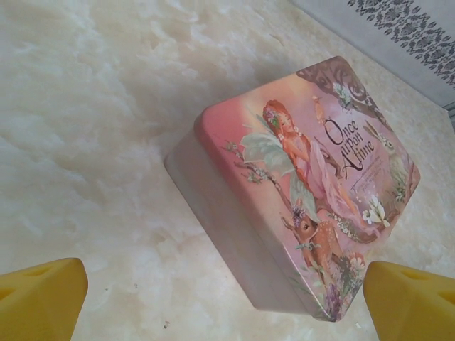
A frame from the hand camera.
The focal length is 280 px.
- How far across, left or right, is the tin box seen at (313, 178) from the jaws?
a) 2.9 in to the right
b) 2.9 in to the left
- a)
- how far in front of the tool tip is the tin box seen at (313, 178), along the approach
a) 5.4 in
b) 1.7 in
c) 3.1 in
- a)
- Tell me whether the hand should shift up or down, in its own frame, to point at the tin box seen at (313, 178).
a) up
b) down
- b)
